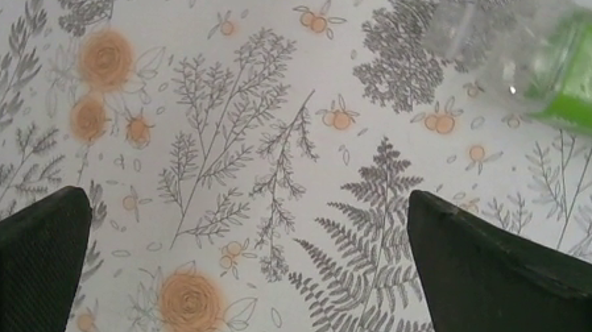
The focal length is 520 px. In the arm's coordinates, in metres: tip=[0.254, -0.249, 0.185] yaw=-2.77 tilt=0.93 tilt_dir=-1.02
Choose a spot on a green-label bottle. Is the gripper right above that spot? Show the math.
Green-label bottle: pixel (583, 74)
Where the gripper would land: (316, 176)
Error right in the picture ≈ 0.130 m
Error up in the picture ≈ 0.049 m
Picture right, in the arm's axes = (cos(yaw), sin(yaw)) = (cos(-2.77), sin(-2.77)) = (-0.932, -0.363)
Picture up, in the arm's axes = (-sin(yaw), cos(yaw)) = (0.363, -0.932)
Move = error right × picture right + error up × picture up = 0.130 × (-0.932, -0.363) + 0.049 × (0.363, -0.932) = (-0.103, -0.093) m
Target = tip + move = (0.254, -0.249) + (-0.103, -0.093) = (0.151, -0.342) m
Length of the move = √((-0.103)² + (-0.093)²) = 0.139 m
Lined up (within 0.02 m)? 0.139 ≥ 0.02, so no
